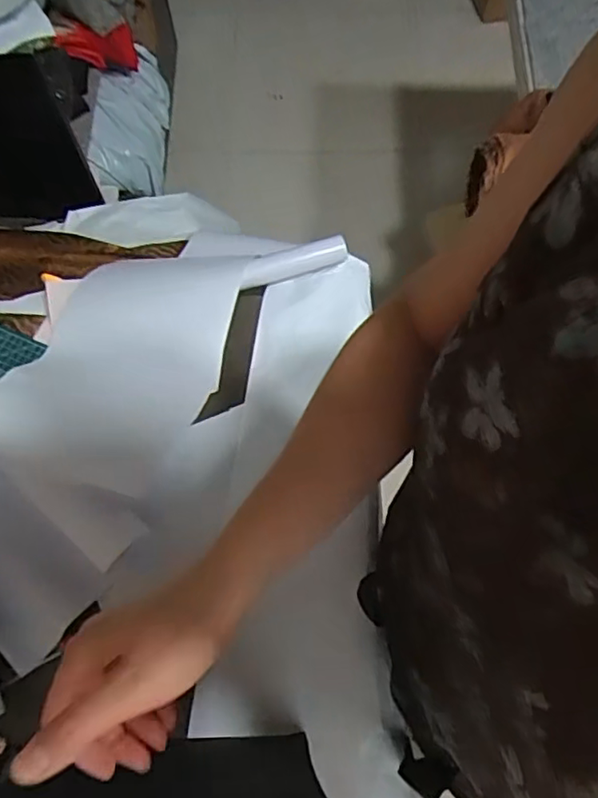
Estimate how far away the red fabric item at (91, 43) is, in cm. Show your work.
Opposite edges: (54, 43), (135, 46)
True span ≈ 16.1 cm
Span in the image = √((135 - 54)² + (46 - 43)²) = 81 px
Focal length ≈ 610 px
Distance = focal length × true span / span in the image = 610 × 16.1 / 81 = 121.2 cm
